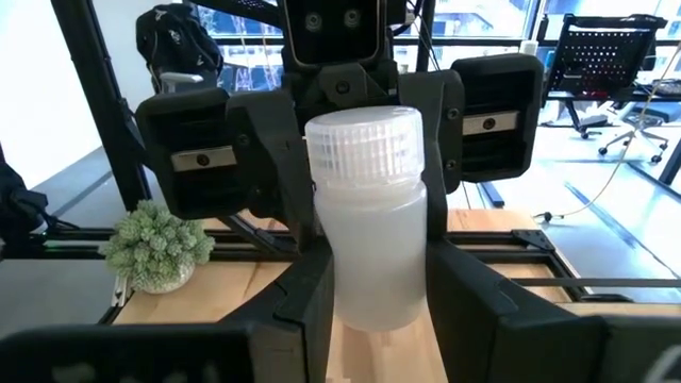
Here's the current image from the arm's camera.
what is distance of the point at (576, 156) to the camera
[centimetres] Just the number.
298.9
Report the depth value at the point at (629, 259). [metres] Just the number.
1.878
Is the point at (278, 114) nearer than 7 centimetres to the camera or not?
no
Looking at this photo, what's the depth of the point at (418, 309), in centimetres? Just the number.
10.4
